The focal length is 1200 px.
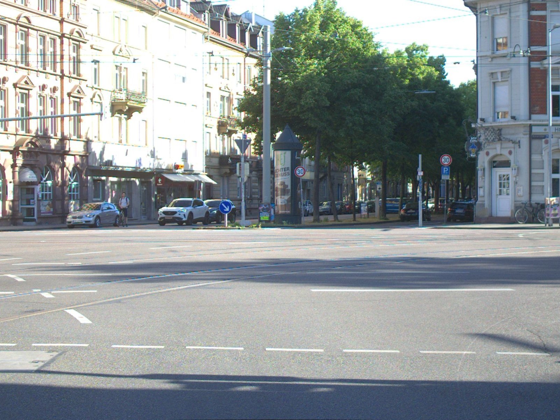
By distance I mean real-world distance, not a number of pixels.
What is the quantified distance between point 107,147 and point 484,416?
70.8 meters

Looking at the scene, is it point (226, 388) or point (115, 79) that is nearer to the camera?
point (226, 388)

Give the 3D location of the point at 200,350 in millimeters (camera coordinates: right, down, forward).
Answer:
(-720, 1254, 10785)

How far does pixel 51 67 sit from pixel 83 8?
5.79m

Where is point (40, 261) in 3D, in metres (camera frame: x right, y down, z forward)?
(-4.71, 1.01, 23.53)

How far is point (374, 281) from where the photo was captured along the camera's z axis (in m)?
18.7

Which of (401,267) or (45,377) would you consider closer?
(45,377)

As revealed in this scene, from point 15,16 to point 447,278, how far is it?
51.4m

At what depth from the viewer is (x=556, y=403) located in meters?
8.69

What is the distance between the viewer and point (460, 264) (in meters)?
22.6

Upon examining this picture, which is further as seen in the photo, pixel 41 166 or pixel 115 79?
pixel 115 79

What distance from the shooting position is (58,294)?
1602cm

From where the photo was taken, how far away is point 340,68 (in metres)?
69.6

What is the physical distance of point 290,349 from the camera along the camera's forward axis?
11.0 m

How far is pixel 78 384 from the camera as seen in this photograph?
347 inches

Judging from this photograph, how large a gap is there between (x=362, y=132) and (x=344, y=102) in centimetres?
286

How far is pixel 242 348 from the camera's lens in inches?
432

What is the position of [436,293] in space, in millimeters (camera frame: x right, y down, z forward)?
(2186, 1163, 16772)

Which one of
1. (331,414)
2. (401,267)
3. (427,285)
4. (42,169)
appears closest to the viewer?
(331,414)

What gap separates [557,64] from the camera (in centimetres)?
5733

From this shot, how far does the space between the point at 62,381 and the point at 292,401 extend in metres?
1.76

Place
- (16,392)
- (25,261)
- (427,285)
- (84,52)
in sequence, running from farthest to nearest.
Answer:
(84,52), (25,261), (427,285), (16,392)

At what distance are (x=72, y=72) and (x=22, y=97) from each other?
655cm
